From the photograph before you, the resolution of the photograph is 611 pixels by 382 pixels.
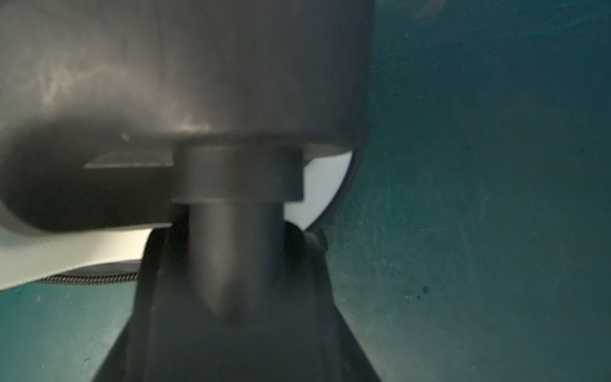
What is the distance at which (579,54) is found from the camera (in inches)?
9.88

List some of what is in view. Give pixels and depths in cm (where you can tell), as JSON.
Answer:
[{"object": "black caster", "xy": [233, 270], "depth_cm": 6.6}, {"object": "wheel housing", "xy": [147, 85]}]

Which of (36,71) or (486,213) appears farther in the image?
(486,213)

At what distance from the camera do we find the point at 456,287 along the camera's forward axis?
0.251 metres

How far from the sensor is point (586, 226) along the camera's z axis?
0.820ft

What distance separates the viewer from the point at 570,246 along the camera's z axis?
25.0cm

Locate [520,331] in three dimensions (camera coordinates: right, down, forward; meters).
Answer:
(0.110, 0.067, 0.250)

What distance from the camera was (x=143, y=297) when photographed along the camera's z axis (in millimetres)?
72

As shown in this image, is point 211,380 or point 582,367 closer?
point 211,380

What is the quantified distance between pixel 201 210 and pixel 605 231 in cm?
25.5

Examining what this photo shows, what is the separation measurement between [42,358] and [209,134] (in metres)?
0.291

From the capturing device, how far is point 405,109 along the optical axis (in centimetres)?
25.2

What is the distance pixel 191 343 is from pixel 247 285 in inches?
0.53

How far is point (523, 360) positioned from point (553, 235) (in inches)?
2.55

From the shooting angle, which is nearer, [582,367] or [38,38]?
[38,38]

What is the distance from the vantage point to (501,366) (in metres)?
0.250

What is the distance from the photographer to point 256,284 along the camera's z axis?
0.068 m

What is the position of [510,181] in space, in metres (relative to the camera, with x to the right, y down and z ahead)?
(0.113, -0.008, 0.251)
